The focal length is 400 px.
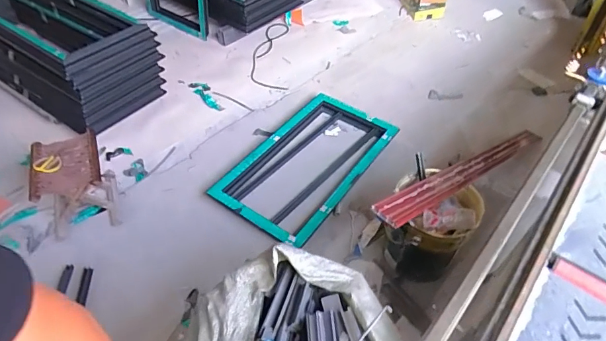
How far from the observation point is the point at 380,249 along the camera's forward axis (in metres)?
1.637

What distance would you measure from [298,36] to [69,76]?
149.5 centimetres

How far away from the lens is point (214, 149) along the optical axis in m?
1.966

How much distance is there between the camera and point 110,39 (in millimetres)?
1879

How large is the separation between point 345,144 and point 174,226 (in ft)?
2.934

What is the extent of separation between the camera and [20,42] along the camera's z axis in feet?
6.135

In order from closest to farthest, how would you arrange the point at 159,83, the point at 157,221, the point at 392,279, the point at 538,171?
1. the point at 538,171
2. the point at 392,279
3. the point at 157,221
4. the point at 159,83

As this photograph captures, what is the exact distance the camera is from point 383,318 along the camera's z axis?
81.6 centimetres

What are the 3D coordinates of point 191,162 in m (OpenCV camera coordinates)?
(-0.526, -0.036, 1.907)

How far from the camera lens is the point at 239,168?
184.4cm

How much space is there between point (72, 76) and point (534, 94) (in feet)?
8.116

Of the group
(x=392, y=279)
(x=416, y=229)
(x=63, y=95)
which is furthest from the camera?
(x=63, y=95)

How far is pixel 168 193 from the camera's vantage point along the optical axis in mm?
1794

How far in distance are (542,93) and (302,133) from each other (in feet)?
4.937

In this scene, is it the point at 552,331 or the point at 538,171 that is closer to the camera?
the point at 552,331

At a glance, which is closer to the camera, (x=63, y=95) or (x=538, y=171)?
(x=538, y=171)

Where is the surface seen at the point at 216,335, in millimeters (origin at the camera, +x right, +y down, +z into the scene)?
(-163, 311, 760)

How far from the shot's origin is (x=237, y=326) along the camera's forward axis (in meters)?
0.772

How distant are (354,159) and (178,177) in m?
0.824

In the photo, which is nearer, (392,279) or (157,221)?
(392,279)

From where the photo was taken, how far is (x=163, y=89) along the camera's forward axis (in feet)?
7.271

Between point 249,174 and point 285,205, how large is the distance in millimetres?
223

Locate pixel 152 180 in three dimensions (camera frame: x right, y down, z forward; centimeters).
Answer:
(-68.1, 4.3, 182.8)
